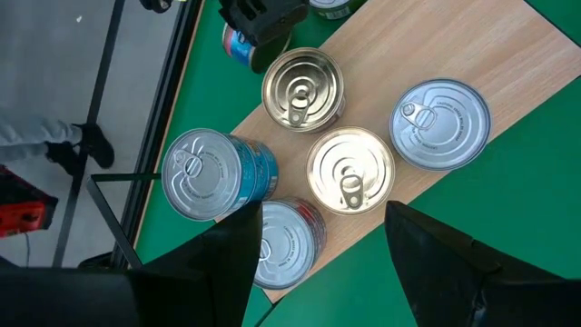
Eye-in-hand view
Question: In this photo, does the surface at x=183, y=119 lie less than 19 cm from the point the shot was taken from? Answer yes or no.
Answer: no

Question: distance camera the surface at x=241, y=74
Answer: 41.1 cm

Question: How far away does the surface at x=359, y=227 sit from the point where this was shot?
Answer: 31.9 cm

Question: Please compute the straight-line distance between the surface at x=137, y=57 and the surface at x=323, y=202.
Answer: 154.0 cm

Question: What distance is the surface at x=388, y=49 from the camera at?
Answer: 31.2 cm

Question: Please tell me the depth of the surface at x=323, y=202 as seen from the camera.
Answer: 28.8 cm

